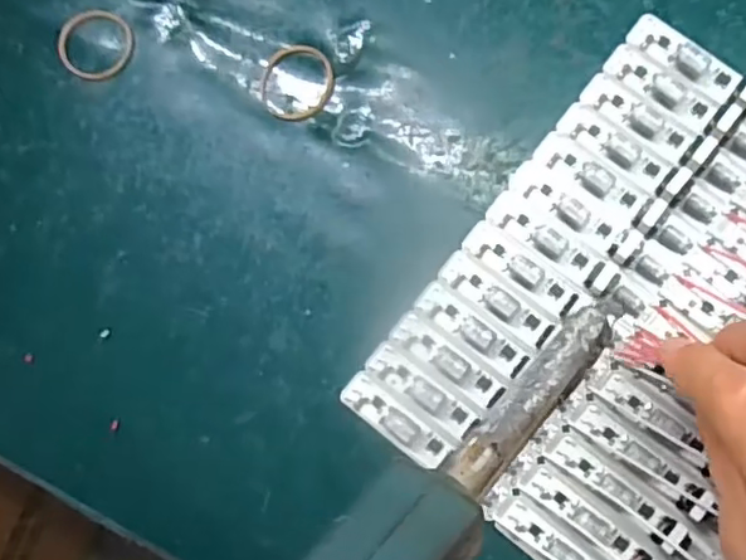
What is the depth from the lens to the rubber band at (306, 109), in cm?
29.9
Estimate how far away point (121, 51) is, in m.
0.306
